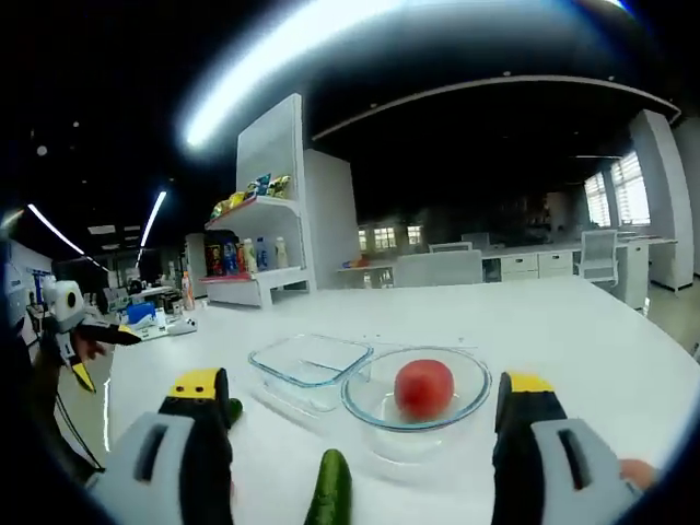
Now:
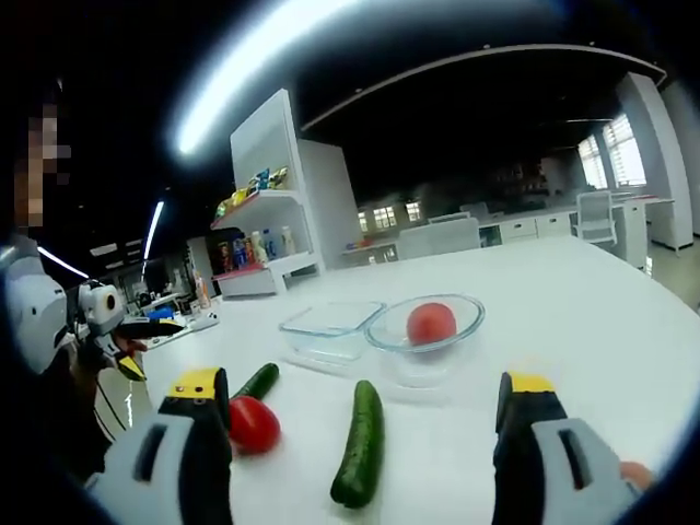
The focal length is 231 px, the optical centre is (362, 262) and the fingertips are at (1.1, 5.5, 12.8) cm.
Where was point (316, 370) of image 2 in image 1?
[284, 415]
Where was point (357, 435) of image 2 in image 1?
[317, 521]
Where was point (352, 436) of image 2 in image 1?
[312, 520]
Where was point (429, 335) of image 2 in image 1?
[419, 402]
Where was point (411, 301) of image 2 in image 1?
[403, 352]
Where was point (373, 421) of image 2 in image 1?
[338, 508]
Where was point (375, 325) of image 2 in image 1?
[356, 377]
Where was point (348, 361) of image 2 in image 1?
[321, 412]
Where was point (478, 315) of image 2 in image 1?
[483, 388]
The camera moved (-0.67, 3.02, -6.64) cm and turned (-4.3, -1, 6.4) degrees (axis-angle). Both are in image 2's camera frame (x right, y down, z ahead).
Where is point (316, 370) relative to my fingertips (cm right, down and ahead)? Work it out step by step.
Same point in image 1: (284, 415)
Lens distortion: too large to triangulate
Estimated depth ≈ 34.5 cm
Right of the camera ≈ -7.5 cm
Down from the camera ≈ 17.7 cm
From the fingertips = (right, down, depth) − fingertips = (-7.5, 17.7, 34.5) − (1.1, 5.5, 12.8) = (-8.6, 12.2, 21.7) cm
Between the fingers? no
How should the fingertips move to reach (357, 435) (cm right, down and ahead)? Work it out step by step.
Same point in image 1: (317, 521)
Lens distortion: too large to triangulate
Estimated depth ≈ 16.0 cm
Right of the camera ≈ -0.5 cm
Down from the camera ≈ 15.1 cm
From the fingertips = (right, down, depth) − fingertips = (-0.5, 15.1, 16.0) − (1.1, 5.5, 12.8) = (-1.6, 9.6, 3.2) cm
Between the fingers? no
